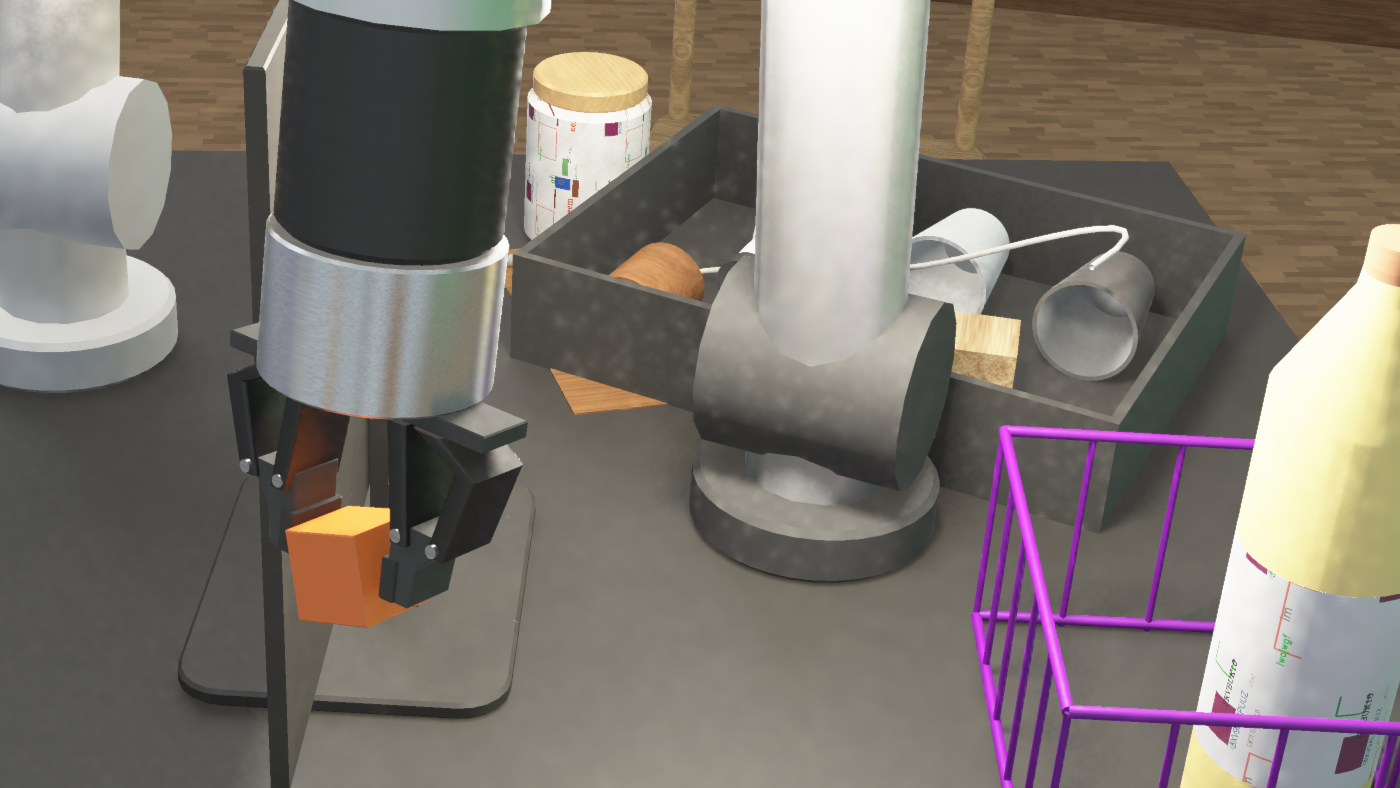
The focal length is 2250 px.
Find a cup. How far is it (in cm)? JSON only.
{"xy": [1094, 318], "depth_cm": 152.8}
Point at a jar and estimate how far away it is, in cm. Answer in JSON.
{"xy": [581, 131], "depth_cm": 153.9}
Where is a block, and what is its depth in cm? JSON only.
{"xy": [342, 567], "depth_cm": 73.1}
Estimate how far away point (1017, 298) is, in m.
1.579
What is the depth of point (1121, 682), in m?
1.197
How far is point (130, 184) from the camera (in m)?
1.359
